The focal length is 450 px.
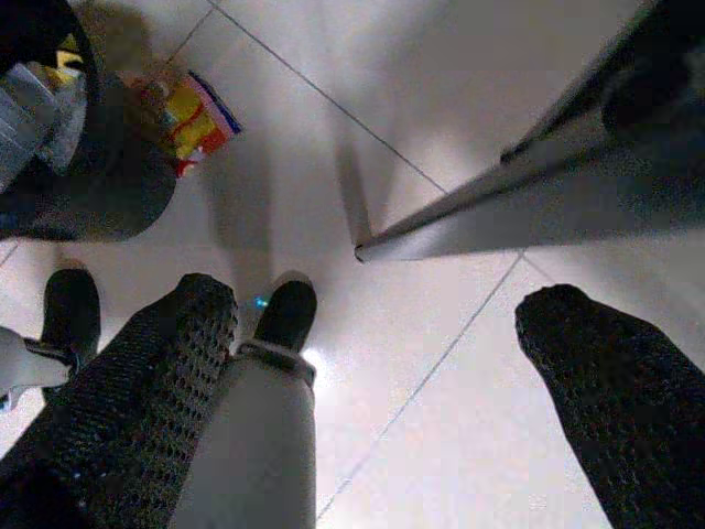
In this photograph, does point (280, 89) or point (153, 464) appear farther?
point (280, 89)

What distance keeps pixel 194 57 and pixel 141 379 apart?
63.4 cm

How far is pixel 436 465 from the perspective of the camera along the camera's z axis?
2.025ft

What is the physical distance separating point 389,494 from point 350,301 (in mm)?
272

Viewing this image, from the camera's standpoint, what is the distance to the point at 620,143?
8.2 centimetres

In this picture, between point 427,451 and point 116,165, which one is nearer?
point 116,165

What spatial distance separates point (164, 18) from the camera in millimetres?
595

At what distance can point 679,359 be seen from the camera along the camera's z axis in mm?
68

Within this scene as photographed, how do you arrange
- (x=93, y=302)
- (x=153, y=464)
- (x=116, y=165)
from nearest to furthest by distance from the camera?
(x=153, y=464), (x=116, y=165), (x=93, y=302)

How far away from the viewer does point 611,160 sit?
8.5 centimetres

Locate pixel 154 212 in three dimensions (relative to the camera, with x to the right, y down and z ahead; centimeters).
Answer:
(-25.7, -6.2, 57.1)

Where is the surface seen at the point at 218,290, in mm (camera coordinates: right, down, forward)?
(-30, 7, 99)

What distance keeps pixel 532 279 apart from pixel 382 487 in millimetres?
356

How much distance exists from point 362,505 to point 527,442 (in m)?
0.244

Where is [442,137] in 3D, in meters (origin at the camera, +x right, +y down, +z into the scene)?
(0.120, -0.168, 0.611)

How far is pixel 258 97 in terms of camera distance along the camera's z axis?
60.0cm

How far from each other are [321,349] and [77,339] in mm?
308

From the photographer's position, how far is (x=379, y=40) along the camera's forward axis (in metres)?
0.606

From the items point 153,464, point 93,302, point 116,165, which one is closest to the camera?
point 153,464

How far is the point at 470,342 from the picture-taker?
24.37 inches

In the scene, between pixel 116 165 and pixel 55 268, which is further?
pixel 55 268

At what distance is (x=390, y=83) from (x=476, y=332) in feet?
1.187

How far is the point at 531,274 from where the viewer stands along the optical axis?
2.047 ft
